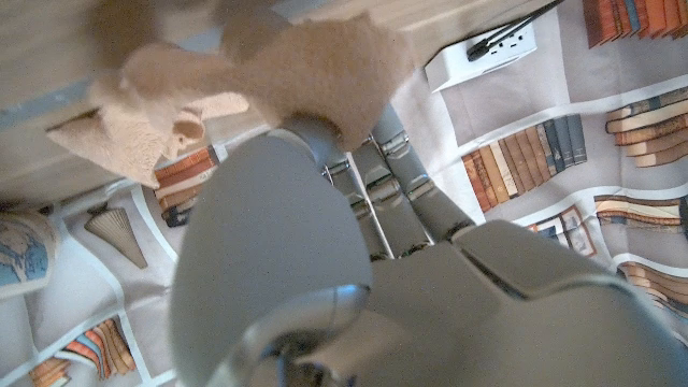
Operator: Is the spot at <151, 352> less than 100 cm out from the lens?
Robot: yes
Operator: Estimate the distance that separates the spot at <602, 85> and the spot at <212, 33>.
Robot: 57.6 cm
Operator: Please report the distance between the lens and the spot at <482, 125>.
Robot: 43.6 cm
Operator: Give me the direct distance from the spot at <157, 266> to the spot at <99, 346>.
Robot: 21.4 cm
